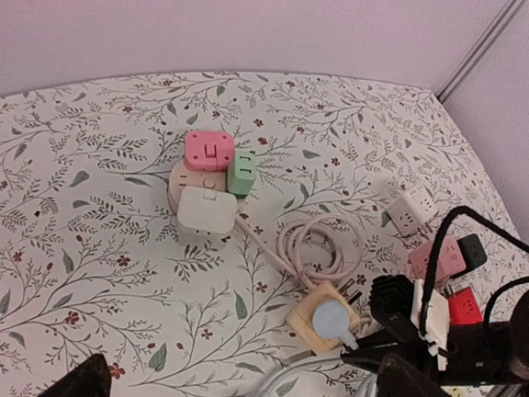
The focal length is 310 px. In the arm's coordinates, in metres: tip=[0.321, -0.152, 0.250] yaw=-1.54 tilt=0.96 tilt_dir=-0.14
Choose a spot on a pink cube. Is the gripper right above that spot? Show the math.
Pink cube: pixel (210, 151)
Going straight down, the gripper lands at: (188, 373)
Offset right in the picture ≈ 0.004 m
Offset up in the picture ≈ 0.261 m
Picture right, in the arm's axes = (cos(yaw), sin(yaw)) = (cos(-1.54), sin(-1.54)) = (0.031, -1.000)
Picture up, in the arm's axes = (-sin(yaw), cos(yaw)) = (1.000, 0.031)
Move = offset right × picture right + offset up × picture up = 0.004 × (0.031, -1.000) + 0.261 × (1.000, 0.031) = (0.261, 0.004) m
Goal = tip + move = (0.321, -0.152) + (0.261, 0.004) = (0.582, -0.148) m
Distance to move = √(0.261² + 0.004²) = 0.261 m
Lined up (within 0.02 m)? 0.261 ≥ 0.02, so no
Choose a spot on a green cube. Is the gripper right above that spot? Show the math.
Green cube: pixel (242, 165)
Going straight down, the gripper lands at: (188, 373)
Offset right in the picture ≈ 0.043 m
Offset up in the picture ≈ 0.236 m
Picture right, in the arm's axes = (cos(yaw), sin(yaw)) = (cos(-1.54), sin(-1.54)) = (0.031, -1.000)
Picture up, in the arm's axes = (-sin(yaw), cos(yaw)) = (1.000, 0.031)
Move = offset right × picture right + offset up × picture up = 0.043 × (0.031, -1.000) + 0.236 × (1.000, 0.031) = (0.237, -0.036) m
Goal = tip + move = (0.321, -0.152) + (0.237, -0.036) = (0.558, -0.188) m
Distance to move = √(0.237² + (-0.036)²) = 0.240 m
Lined up (within 0.02 m)? 0.240 ≥ 0.02, so no
